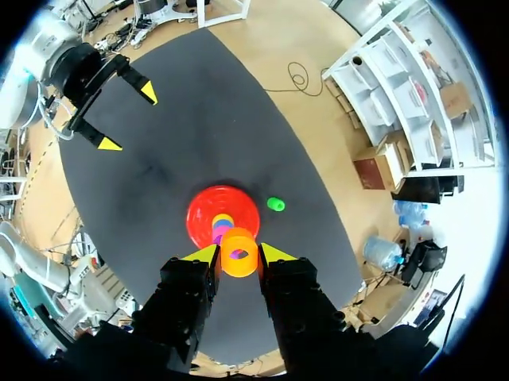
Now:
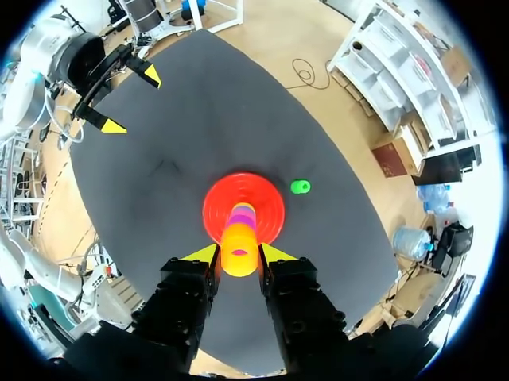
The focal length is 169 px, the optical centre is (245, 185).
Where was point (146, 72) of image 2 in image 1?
[143, 89]
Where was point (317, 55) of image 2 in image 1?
[315, 62]
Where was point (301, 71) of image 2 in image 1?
[295, 75]
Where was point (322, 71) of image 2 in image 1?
[316, 78]
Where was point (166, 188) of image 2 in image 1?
[153, 193]
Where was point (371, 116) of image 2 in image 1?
[357, 128]
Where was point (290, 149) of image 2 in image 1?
[271, 168]
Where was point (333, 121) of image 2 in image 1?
[319, 129]
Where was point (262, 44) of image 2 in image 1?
[261, 43]
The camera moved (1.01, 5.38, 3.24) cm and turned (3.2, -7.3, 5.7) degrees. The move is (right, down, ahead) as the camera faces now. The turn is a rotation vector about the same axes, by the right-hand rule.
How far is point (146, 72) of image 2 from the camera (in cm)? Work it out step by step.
Match in image 1: (143, 89)
Lens distortion: too large to triangulate
Estimated depth ≈ 17.8 cm
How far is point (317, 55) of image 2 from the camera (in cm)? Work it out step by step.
Match in image 1: (315, 62)
Lens distortion: too large to triangulate
Estimated depth ≈ 117.9 cm
